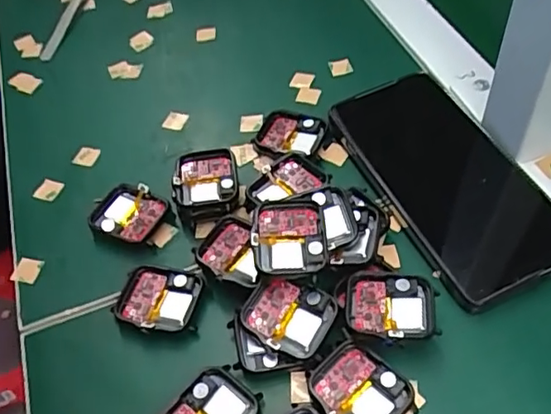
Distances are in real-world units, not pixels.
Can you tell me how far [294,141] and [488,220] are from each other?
0.506ft

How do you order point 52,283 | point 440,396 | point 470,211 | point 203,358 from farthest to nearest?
point 470,211 > point 52,283 > point 203,358 > point 440,396

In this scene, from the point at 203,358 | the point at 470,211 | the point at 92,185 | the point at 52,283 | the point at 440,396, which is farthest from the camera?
the point at 470,211

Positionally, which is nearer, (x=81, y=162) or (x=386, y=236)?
(x=386, y=236)

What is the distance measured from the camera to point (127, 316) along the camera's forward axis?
30.3cm

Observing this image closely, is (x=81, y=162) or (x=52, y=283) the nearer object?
(x=52, y=283)

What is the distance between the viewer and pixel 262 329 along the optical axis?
0.909 feet

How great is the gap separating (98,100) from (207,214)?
204mm

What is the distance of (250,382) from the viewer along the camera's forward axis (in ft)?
0.904

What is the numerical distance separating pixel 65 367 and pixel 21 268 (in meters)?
0.070

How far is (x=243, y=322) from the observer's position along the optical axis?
279 millimetres

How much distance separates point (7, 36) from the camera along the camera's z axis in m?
0.489

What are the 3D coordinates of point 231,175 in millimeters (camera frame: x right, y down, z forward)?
(-27, -19, 341)

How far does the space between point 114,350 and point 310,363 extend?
0.111 meters

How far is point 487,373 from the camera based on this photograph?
10.63 inches

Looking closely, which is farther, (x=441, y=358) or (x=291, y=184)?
(x=291, y=184)

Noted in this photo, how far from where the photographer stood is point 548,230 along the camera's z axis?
410 millimetres

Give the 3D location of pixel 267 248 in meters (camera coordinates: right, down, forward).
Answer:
(-0.004, 0.021, 0.288)

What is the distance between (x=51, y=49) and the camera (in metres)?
0.472

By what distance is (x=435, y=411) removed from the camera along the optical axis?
0.861 ft

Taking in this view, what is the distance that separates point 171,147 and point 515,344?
245 mm

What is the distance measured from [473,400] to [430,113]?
196 millimetres

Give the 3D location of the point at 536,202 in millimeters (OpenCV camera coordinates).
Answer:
(184, -3, 393)
